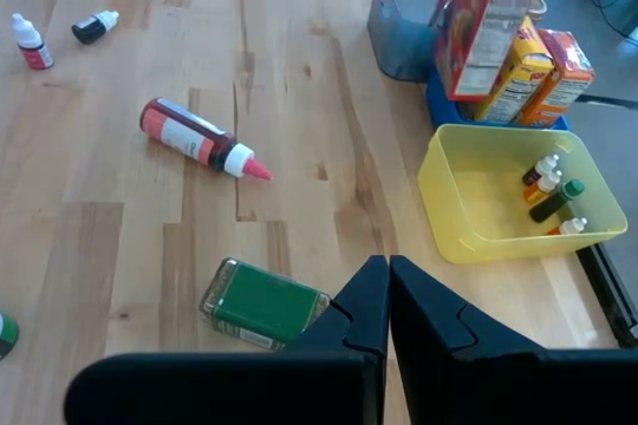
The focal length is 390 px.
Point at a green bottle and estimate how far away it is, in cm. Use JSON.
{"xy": [570, 190], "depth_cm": 38.4}
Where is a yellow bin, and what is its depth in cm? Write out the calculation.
Position in the image: (481, 157)
Edges: (423, 197), (603, 180)
Size in the image = √((603 − 423)² + (197 − 180)²) = 181 px
Physical size ≈ 18.9 cm
Depth = focal length × physical size ÷ size in the image = 390 × 18.9 ÷ 181 = 40.7 cm
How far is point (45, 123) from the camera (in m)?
0.327
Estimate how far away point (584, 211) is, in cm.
39.9
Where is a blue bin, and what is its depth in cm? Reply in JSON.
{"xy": [402, 34], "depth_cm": 43.5}
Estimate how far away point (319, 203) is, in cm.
36.4
